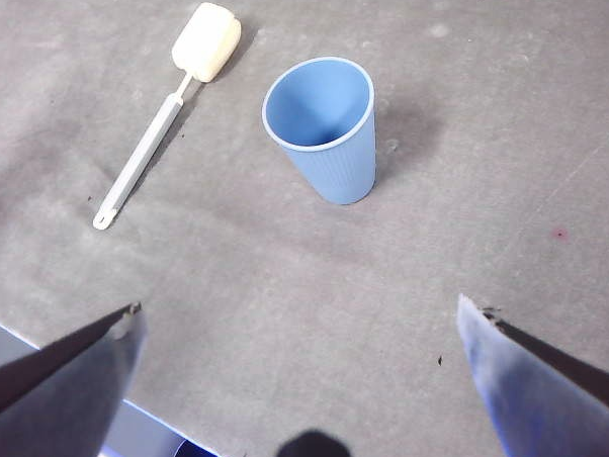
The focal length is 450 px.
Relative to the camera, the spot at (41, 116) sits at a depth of 56.4 centimetres.
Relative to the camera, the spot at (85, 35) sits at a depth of 60.9 centimetres.
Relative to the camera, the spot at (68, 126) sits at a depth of 54.3 centimetres.
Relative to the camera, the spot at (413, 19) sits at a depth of 47.6 centimetres.
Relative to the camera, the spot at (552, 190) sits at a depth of 36.2 centimetres.
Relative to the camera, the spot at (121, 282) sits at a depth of 43.4 centimetres.
